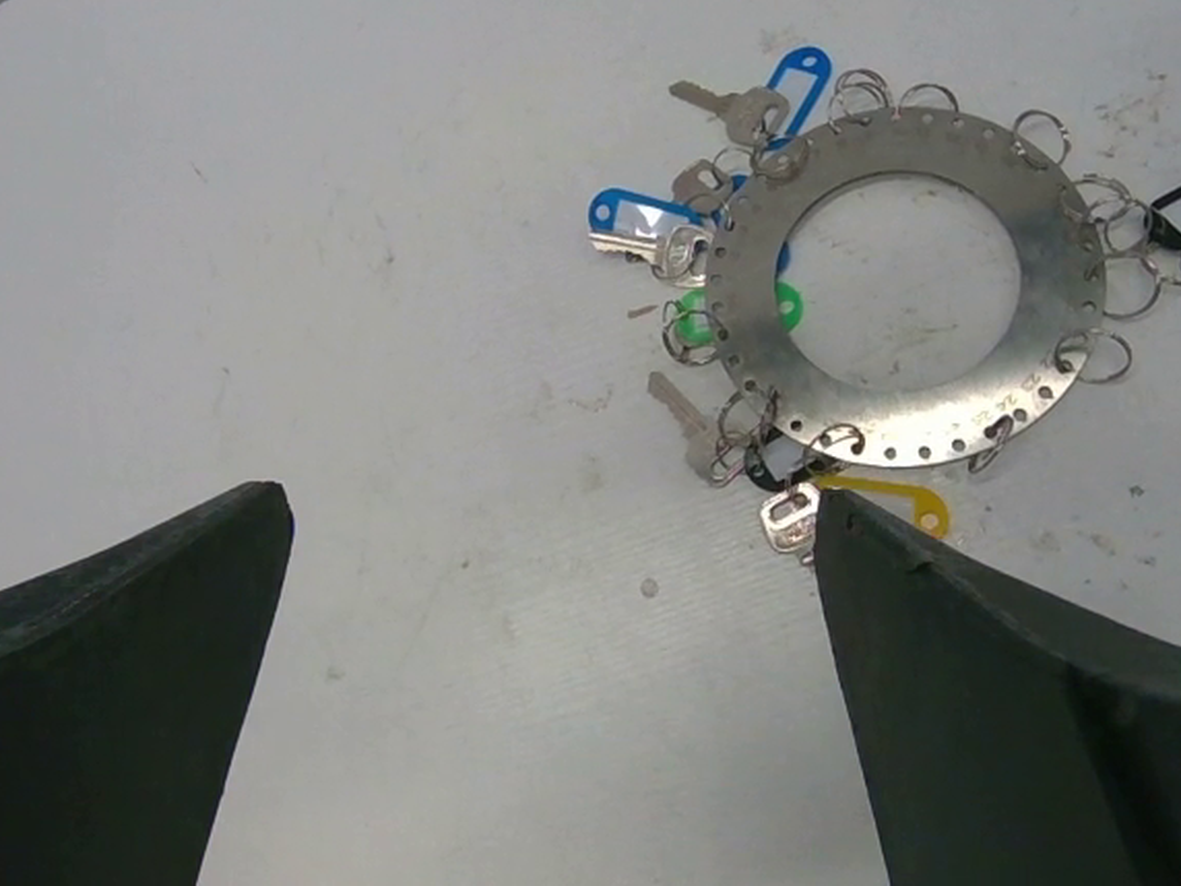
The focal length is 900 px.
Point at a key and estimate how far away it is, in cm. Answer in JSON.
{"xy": [696, 426], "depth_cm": 34.3}
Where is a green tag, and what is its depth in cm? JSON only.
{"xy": [696, 333], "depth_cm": 35.2}
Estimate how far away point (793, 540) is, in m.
0.320
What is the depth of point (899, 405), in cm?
32.0
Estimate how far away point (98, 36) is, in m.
0.520
